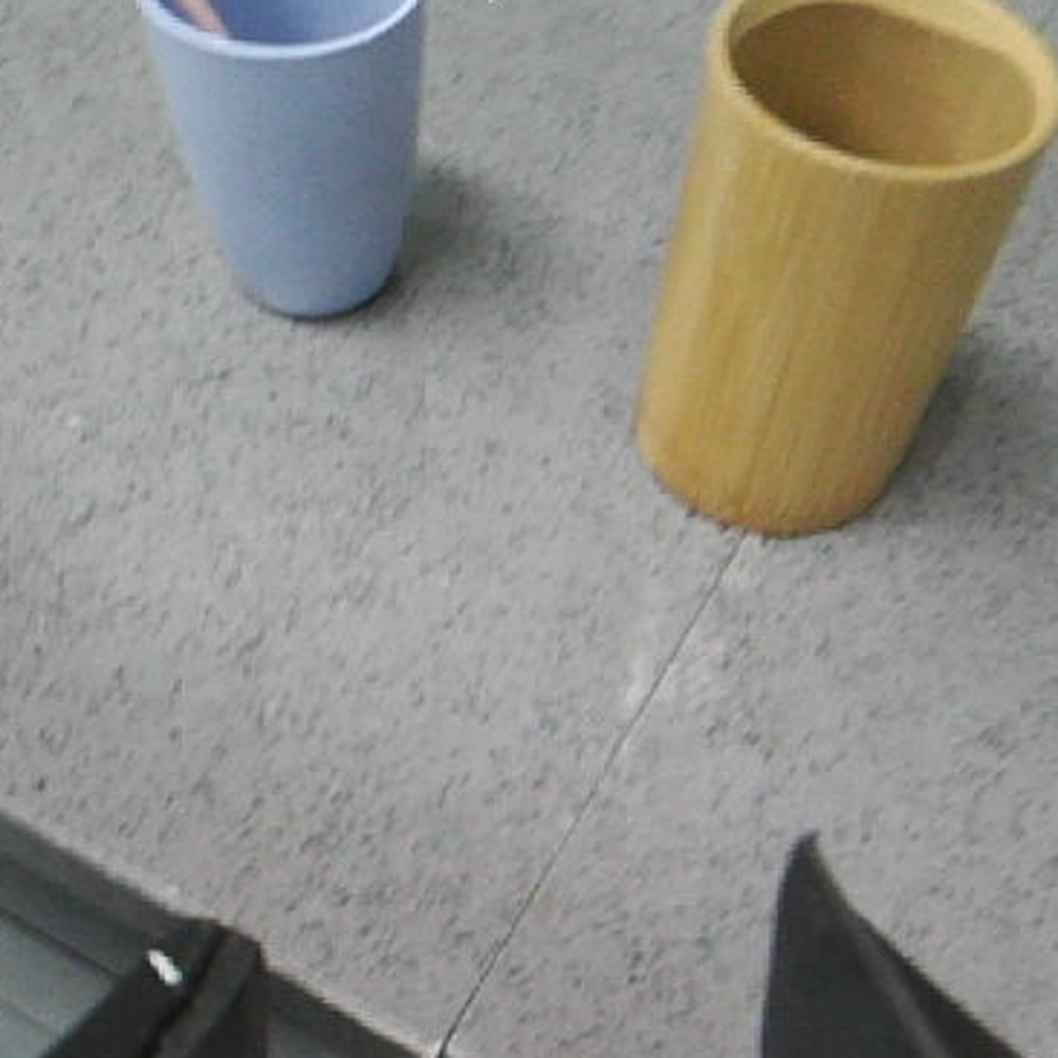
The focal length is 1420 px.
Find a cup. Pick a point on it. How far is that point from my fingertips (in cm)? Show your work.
Where the fingertips would meet: pixel (516, 1013), depth ≈ 11.7 cm
Cup: pixel (877, 119), depth ≈ 37.5 cm
Forward = object depth - fingertip depth = 37.5 - 11.7 = 25.8 cm
Right of the fingertips ≈ 10.1 cm
Down from the fingertips ≈ -16.3 cm
Distance = sqrt(forward^2 + right^2 + down^2) = sqrt(25.8^2 + 10.1^2 + (-16.3)^2) = 32.1 cm
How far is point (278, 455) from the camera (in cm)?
42.5
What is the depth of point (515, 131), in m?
0.513
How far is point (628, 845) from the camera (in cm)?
35.9
